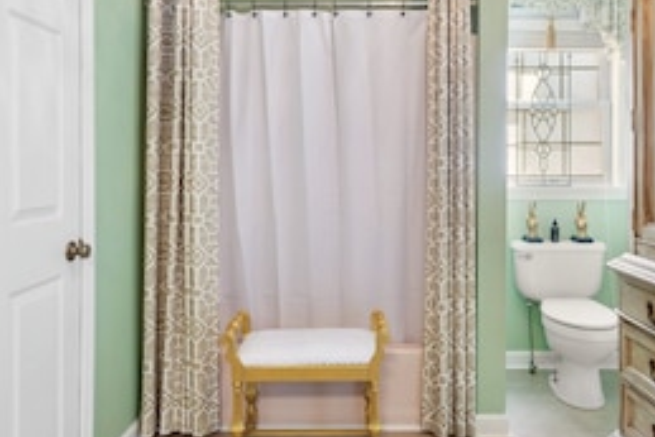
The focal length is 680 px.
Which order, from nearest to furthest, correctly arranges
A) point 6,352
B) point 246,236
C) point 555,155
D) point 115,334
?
1. point 6,352
2. point 115,334
3. point 246,236
4. point 555,155

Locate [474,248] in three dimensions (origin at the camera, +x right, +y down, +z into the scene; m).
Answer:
(0.62, 0.12, 2.80)

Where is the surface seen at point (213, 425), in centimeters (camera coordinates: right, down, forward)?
(-46, 86, 293)

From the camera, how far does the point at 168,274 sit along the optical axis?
2809mm

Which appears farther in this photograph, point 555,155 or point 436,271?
point 555,155

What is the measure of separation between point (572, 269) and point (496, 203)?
3.11ft

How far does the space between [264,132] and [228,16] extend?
21.9 inches

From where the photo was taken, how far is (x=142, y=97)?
2836mm

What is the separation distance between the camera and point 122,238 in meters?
2.67

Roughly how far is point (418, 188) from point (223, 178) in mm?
893

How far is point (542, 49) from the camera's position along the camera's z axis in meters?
3.72

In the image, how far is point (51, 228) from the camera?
2052 millimetres

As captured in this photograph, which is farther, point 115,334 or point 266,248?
point 266,248

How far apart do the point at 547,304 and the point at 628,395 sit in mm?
1061

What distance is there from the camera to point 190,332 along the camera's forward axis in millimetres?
2830

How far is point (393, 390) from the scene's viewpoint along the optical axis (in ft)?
9.69

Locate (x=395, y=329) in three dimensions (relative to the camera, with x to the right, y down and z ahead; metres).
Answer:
(0.32, 0.50, 3.11)

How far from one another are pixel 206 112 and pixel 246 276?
78 cm

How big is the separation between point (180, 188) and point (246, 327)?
653 millimetres

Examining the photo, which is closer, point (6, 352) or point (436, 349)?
point (6, 352)

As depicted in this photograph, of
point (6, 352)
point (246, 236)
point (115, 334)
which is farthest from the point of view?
point (246, 236)

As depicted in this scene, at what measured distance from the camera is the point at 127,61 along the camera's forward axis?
105 inches

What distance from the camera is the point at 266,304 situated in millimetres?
3142
